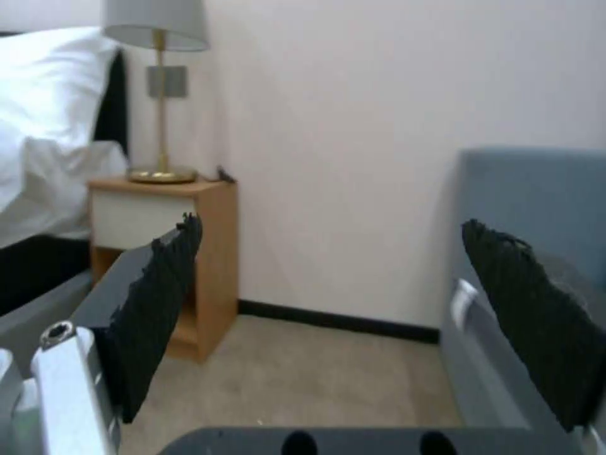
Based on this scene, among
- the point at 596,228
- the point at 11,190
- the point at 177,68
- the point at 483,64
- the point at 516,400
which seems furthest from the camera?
the point at 177,68

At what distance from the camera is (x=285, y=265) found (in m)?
1.268

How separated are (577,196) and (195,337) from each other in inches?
47.75

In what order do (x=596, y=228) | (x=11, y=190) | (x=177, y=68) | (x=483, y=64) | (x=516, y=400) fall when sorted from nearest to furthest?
(x=516, y=400) → (x=11, y=190) → (x=596, y=228) → (x=483, y=64) → (x=177, y=68)

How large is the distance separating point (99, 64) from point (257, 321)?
969 mm

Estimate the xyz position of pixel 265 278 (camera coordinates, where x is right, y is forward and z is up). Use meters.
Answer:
(-0.161, 1.290, -0.158)

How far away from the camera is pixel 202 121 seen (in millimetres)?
1251

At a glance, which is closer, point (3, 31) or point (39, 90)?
point (39, 90)

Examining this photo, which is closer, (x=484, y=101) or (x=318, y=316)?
(x=484, y=101)

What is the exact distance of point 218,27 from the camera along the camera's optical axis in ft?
3.894

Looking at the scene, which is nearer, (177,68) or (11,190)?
(11,190)

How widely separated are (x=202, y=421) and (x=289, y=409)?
0.235 metres

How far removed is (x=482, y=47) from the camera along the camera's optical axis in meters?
1.031

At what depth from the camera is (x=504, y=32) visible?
1.013 meters

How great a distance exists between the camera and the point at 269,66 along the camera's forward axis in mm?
1172

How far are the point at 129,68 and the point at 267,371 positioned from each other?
3.525ft

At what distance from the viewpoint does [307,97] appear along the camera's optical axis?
116.3cm

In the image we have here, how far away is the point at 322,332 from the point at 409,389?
1.249ft

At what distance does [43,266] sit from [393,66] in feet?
4.032

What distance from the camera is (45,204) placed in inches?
32.61

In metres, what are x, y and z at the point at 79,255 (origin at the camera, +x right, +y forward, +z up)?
(-0.762, 1.032, -0.070)

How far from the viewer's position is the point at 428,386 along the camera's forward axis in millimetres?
986

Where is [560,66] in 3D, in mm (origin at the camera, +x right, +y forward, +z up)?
(837, 996, 397)
